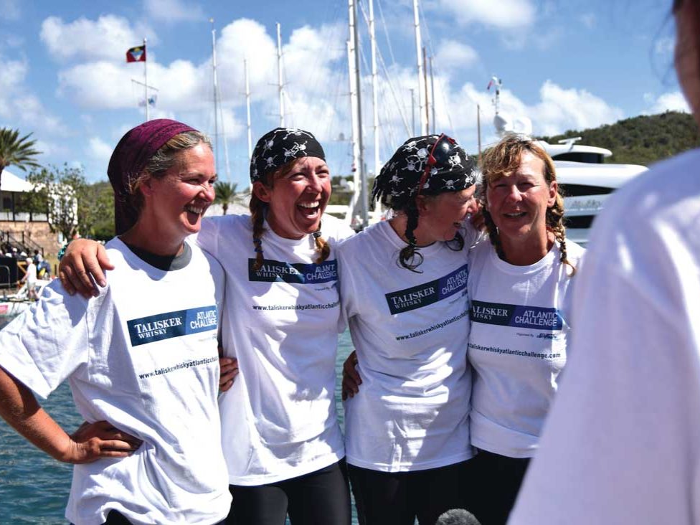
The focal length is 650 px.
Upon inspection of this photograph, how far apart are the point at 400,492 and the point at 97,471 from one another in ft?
4.90

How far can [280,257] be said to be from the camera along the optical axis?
3312mm

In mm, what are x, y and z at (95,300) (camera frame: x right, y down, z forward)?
(-939, 142, 2409)

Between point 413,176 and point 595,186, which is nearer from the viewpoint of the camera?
point 413,176

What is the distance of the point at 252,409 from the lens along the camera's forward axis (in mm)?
3139

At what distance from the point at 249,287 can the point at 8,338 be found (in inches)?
46.3

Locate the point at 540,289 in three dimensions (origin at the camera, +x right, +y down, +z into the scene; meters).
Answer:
(0.95, 0.13, 3.21)

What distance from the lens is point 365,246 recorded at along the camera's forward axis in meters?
3.48

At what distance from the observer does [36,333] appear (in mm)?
2279

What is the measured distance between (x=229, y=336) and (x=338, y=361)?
11.2 meters

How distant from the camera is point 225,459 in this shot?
3129 millimetres

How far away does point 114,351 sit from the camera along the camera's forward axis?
2.43 meters

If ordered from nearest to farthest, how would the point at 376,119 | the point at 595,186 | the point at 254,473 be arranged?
the point at 254,473 → the point at 595,186 → the point at 376,119

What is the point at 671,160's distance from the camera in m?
0.68

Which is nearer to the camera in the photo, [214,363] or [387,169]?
[214,363]

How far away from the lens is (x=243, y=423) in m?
3.11

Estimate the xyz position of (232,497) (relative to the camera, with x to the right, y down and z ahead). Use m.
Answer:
(-0.53, 1.06, 2.92)

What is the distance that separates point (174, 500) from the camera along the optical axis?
246 centimetres

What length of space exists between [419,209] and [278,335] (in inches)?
38.9

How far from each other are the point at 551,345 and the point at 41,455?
8795 mm

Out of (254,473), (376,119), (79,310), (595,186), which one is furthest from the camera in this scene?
(376,119)

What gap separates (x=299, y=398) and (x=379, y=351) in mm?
485

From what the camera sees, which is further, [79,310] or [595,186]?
[595,186]
